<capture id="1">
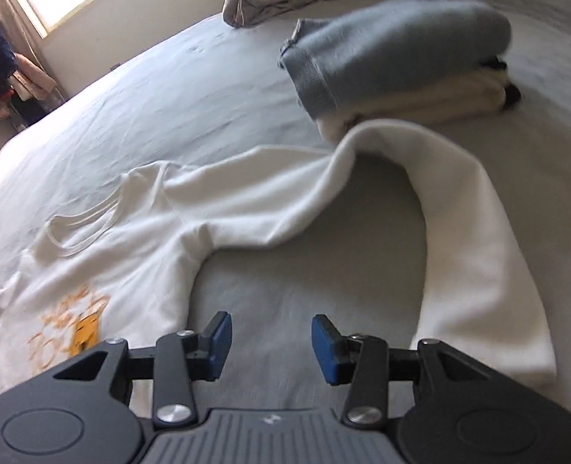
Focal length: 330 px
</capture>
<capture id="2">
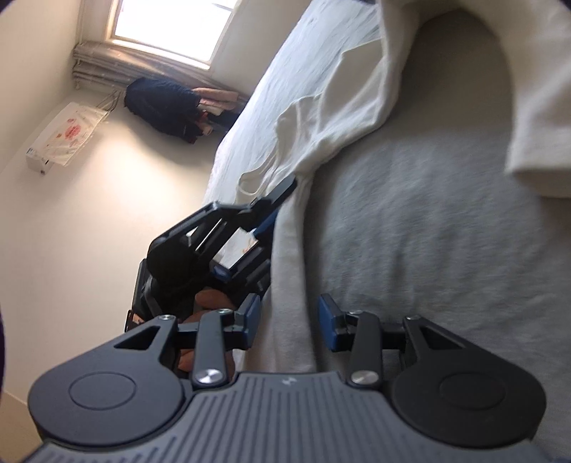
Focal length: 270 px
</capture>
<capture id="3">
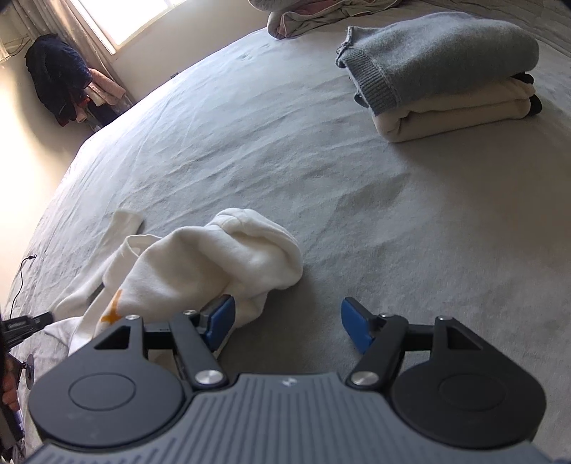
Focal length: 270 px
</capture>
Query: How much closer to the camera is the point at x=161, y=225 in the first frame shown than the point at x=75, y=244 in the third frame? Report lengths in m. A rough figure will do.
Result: 0.15 m
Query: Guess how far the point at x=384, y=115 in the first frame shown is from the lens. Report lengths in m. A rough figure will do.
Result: ~0.25 m
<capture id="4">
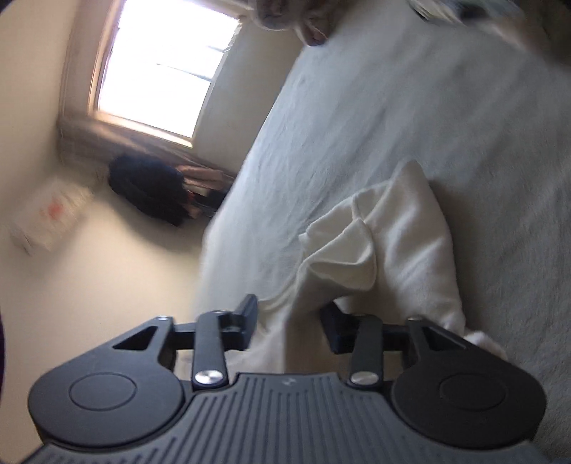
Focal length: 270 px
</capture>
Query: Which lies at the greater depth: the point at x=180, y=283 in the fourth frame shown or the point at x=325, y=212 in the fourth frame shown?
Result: The point at x=180, y=283 in the fourth frame shown
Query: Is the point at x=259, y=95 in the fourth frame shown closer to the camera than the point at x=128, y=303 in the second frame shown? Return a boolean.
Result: False
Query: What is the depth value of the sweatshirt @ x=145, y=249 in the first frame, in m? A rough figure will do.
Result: ~0.30 m
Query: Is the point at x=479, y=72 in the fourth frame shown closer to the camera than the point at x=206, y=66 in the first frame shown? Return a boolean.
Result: True
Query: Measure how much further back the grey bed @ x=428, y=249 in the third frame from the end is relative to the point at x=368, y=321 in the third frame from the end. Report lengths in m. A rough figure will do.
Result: ~0.05 m
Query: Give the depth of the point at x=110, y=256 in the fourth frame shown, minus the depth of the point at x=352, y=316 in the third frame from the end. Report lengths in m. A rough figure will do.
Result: 1.87 m
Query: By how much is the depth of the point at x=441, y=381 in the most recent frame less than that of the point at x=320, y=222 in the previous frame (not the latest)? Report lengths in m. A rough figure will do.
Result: 0.17 m
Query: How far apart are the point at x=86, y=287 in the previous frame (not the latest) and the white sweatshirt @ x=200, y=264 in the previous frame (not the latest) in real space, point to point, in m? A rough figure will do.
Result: ~0.25 m
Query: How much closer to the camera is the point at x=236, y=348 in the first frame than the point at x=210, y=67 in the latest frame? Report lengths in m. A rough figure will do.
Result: 1.79 m
